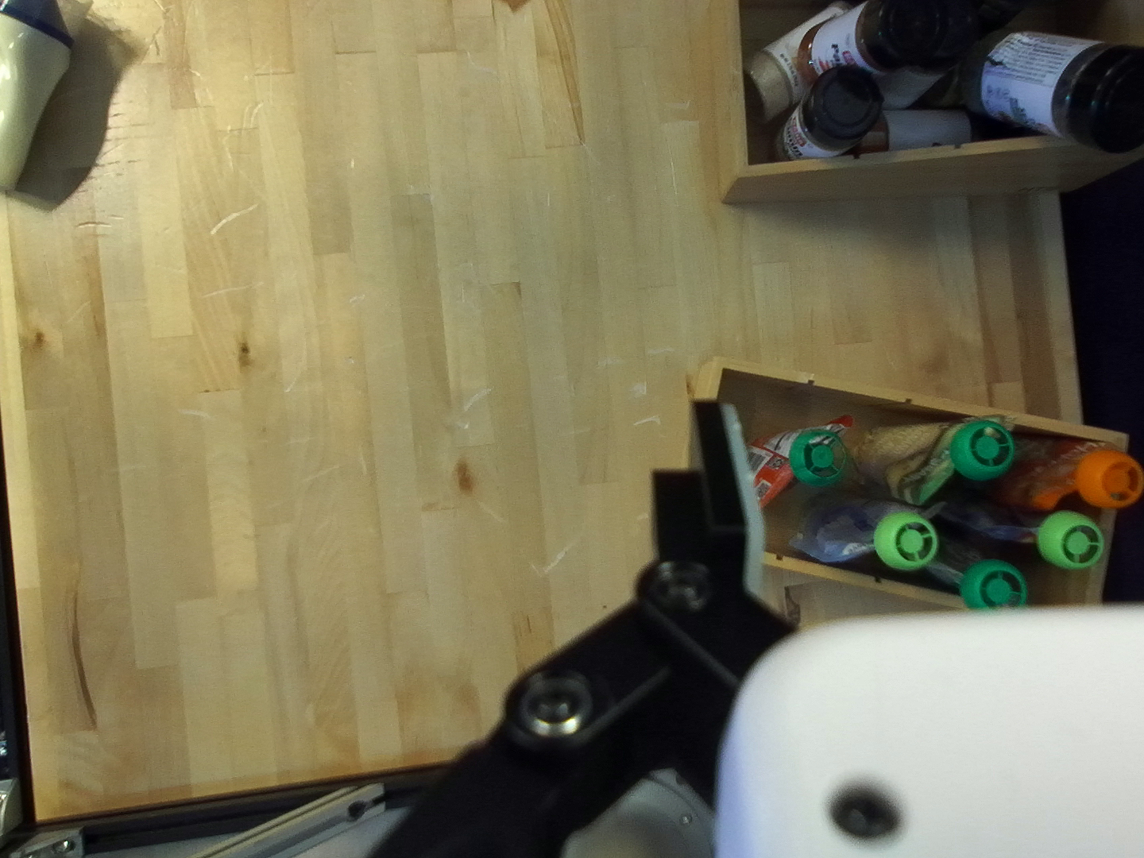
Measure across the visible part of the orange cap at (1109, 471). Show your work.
Real size: about 3.1 cm
Edges: (1109, 450), (1109, 508)
Size in pixels = 508 - 450 = 58 px
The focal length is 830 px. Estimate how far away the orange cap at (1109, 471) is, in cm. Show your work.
Depth = focal length * real size / size in pixels = 830 * 3.1 / 58 = 44.4 cm
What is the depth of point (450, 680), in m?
0.586
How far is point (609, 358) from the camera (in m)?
0.600
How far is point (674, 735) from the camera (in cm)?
11.4
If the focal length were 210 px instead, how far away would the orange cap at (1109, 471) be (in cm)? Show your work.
Depth = focal length * real size / size in pixels = 210 * 3.1 / 58 = 11.2 cm
